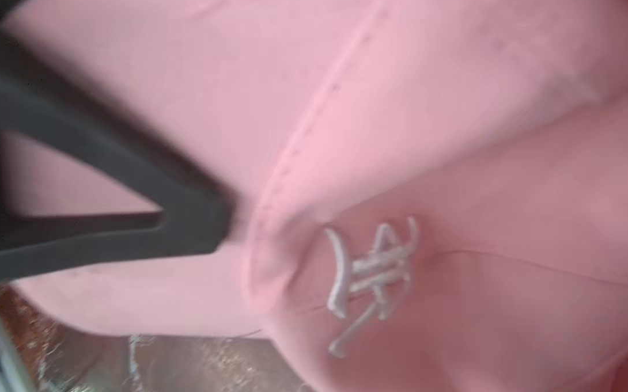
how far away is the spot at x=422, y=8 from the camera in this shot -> Its depth is about 77 millimetres.
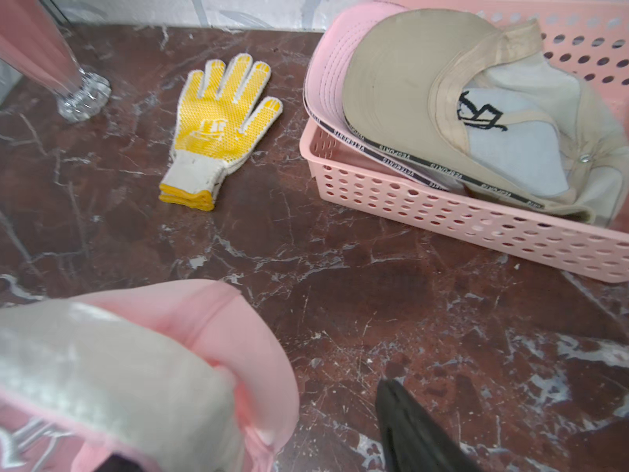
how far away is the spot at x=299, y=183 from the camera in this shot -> Its depth is about 323 millimetres.
